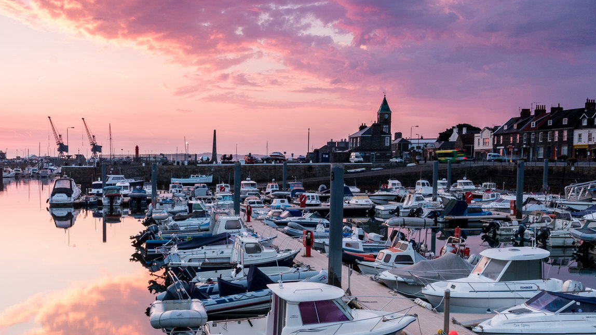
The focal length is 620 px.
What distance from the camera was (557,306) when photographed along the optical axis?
16.2 meters

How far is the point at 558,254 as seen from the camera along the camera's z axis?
3533cm

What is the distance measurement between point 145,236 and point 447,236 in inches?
860

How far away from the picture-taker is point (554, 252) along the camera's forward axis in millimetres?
35784

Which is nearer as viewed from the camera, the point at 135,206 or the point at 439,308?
the point at 439,308

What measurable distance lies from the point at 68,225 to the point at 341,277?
36.7 meters

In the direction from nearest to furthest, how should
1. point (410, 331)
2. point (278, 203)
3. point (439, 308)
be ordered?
point (410, 331)
point (439, 308)
point (278, 203)

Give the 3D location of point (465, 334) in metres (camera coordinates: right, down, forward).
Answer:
(4.56, 4.53, 16.00)

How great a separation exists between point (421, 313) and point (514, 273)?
3892 mm

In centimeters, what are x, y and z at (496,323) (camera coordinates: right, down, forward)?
(540, 426, 1608)

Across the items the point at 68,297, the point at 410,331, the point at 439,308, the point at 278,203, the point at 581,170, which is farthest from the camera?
the point at 581,170

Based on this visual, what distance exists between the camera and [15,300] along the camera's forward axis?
2540cm

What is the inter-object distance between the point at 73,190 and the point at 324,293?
57.1 metres

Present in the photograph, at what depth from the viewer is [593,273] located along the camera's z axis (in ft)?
97.5

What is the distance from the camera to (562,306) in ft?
52.9

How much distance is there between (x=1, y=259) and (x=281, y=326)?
86.7ft

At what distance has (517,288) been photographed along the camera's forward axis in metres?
19.3

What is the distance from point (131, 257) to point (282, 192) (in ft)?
97.7

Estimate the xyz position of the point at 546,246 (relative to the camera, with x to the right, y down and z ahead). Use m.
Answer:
(15.63, 4.98, 37.27)

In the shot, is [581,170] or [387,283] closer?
[387,283]

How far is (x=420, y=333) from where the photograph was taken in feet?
53.3

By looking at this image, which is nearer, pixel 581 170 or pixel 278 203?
pixel 278 203

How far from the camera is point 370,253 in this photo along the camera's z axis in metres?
29.2
